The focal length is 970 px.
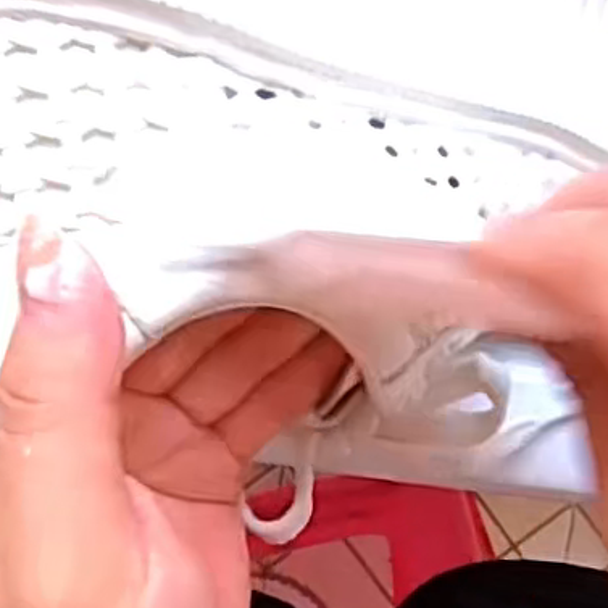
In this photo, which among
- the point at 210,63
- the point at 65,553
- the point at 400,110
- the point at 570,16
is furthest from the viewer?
the point at 570,16

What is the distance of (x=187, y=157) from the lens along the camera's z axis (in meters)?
0.175

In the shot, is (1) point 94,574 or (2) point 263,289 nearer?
(1) point 94,574

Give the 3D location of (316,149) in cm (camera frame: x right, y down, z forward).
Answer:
(0.3, -3.0, 19.4)

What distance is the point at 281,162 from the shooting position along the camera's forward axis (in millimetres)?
187

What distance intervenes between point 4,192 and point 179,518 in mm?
82

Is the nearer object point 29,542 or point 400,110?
point 29,542

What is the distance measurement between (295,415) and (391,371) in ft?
0.082

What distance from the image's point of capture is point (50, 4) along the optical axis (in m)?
0.166

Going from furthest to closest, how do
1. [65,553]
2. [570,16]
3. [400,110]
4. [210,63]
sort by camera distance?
[570,16] > [400,110] > [210,63] > [65,553]

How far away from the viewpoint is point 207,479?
8.68 inches

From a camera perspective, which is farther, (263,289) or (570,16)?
(570,16)

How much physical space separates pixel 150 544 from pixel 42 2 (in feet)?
0.300

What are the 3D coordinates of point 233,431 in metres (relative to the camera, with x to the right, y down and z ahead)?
(-0.016, 0.029, 0.223)

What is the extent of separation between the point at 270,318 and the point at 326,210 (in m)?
0.028

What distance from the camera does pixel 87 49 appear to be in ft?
0.561

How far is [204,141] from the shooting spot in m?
0.177

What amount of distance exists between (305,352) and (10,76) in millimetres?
81

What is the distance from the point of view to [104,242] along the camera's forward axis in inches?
6.84

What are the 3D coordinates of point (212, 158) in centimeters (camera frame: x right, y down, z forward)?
(-1.6, -2.6, 17.7)

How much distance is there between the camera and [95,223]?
0.173m

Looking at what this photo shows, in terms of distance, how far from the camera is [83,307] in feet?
0.527

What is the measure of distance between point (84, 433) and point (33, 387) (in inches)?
0.42
